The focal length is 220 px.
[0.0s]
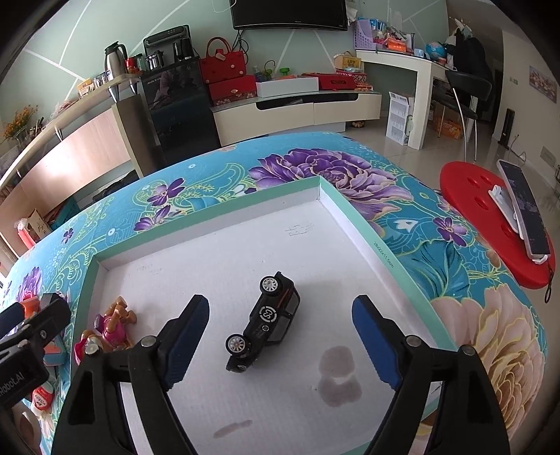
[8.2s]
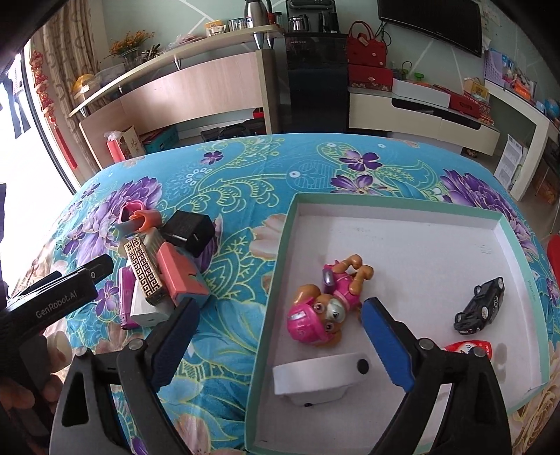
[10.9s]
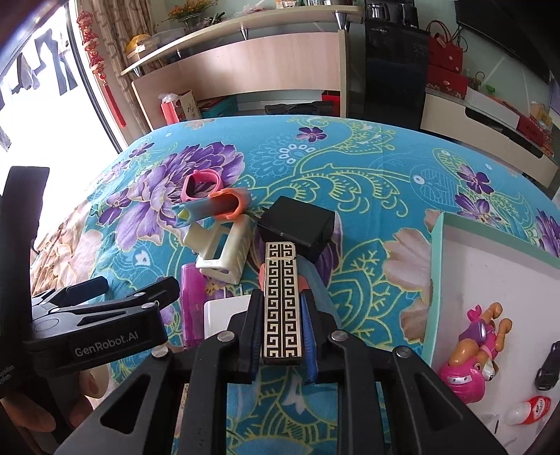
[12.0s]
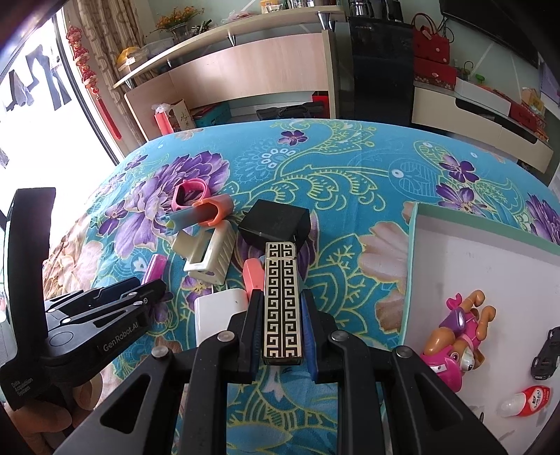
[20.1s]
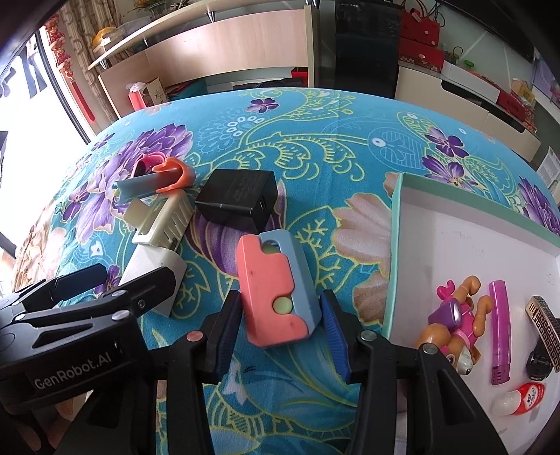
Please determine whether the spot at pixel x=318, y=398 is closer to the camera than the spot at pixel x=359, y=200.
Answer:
yes
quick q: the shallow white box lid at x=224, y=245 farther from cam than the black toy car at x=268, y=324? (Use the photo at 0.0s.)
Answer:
yes
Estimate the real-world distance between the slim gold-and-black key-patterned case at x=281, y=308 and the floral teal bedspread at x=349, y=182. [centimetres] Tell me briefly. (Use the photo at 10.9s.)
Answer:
~16.1 cm
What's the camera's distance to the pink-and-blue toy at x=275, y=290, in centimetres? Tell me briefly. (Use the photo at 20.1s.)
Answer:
Looks like 11.1 cm.
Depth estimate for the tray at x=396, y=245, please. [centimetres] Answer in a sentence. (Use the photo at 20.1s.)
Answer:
It's about 10.6 cm away.
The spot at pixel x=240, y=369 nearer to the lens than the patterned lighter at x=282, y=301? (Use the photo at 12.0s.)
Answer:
yes
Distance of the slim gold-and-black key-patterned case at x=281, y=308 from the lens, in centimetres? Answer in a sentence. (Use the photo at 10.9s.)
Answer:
That's 10.6 cm.
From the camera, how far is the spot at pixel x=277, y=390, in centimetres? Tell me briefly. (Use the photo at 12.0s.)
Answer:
Somewhere near 11.8 cm.
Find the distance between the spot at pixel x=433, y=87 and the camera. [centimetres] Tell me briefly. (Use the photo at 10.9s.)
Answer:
Roughly 75.3 cm.
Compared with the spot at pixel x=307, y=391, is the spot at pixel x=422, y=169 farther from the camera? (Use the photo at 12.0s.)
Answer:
yes
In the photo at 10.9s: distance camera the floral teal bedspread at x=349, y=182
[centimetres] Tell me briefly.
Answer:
21.2 cm.
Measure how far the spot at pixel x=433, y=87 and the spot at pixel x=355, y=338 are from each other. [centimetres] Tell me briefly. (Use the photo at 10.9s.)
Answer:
Somewhere around 143.8 cm.
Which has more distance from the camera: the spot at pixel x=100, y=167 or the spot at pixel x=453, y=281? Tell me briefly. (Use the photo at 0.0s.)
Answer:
The spot at pixel x=100, y=167, by depth.
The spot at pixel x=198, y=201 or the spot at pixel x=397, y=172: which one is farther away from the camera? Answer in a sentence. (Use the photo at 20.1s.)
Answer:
The more distant is the spot at pixel x=397, y=172.
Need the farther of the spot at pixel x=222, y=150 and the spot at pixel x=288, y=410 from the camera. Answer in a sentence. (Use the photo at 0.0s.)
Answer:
The spot at pixel x=222, y=150 is more distant.
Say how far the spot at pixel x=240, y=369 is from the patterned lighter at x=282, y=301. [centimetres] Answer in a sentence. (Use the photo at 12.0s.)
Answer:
My estimate is 5.0 cm.
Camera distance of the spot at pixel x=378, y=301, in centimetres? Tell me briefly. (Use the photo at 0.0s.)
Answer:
Estimated at 15.0 cm.
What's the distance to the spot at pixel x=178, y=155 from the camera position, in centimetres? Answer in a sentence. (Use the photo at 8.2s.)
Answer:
Its depth is about 38.1 cm.
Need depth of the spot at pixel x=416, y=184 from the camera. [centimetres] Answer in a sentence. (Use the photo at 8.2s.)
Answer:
It's 25.2 cm away.
